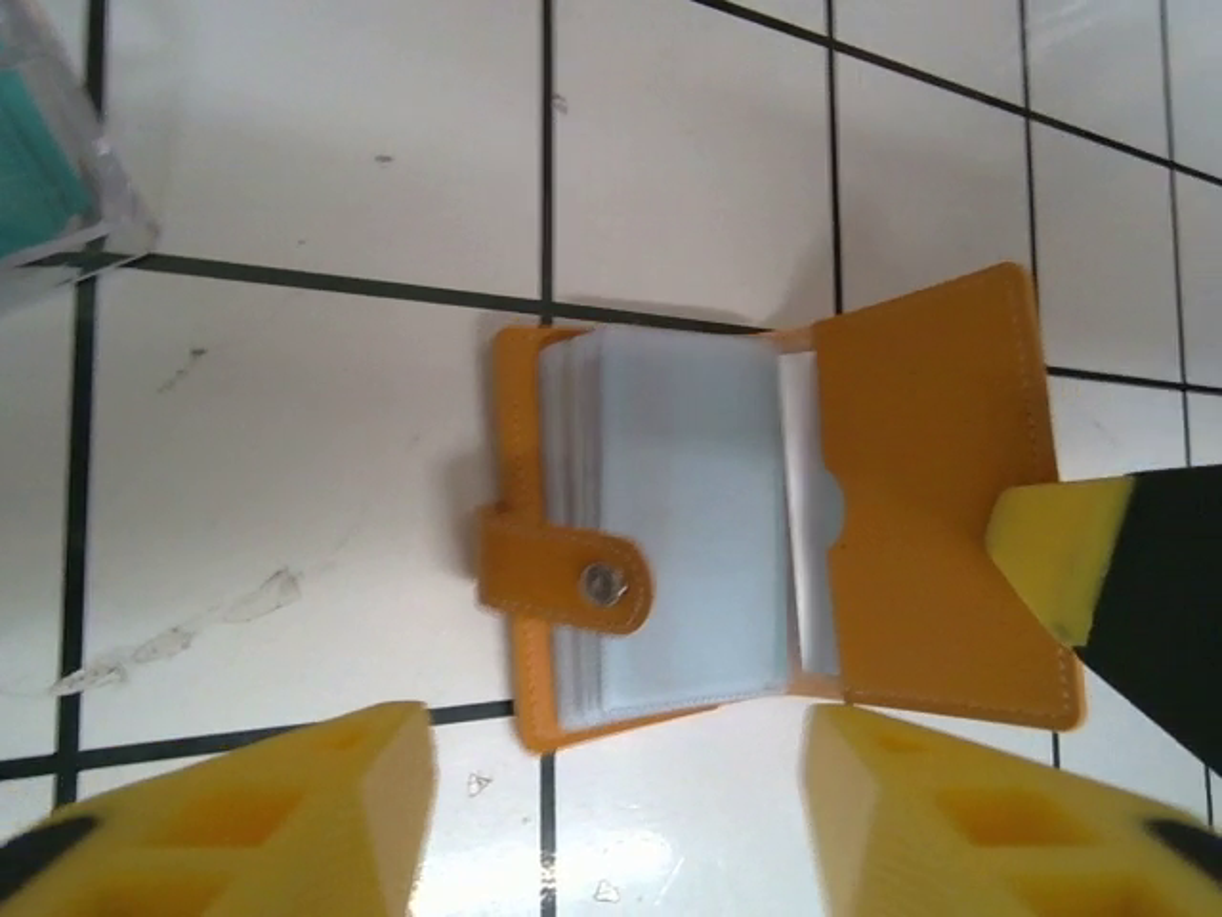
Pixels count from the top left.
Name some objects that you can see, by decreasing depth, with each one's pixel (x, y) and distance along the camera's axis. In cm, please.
- orange leather card holder: [934, 402]; 18.1 cm
- clear plastic teal box: [69, 211]; 13.8 cm

